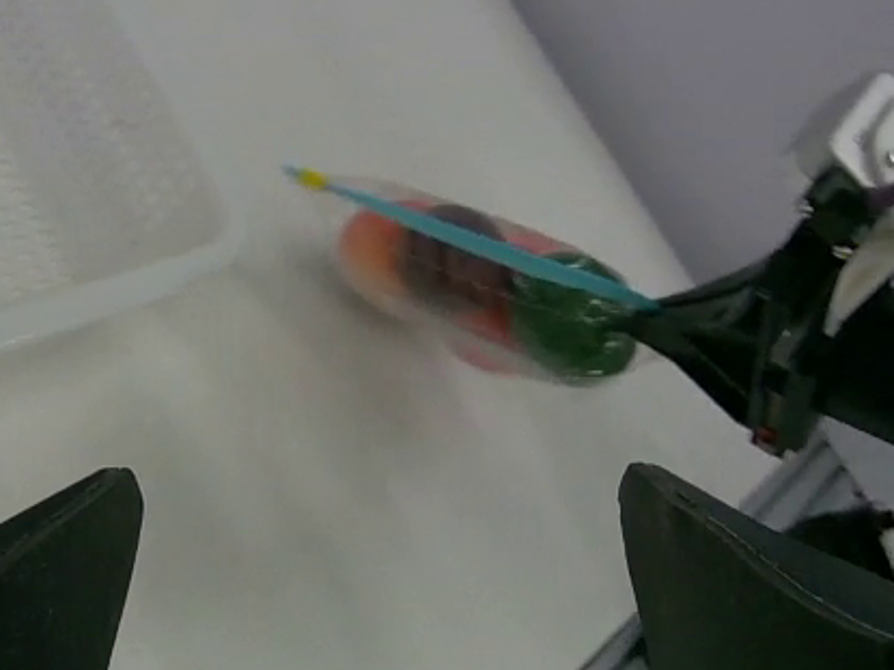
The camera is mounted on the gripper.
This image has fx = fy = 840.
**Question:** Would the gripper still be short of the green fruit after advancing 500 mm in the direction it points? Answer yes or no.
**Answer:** no

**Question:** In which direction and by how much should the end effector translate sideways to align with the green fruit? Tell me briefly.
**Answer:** Just about 97 mm right.

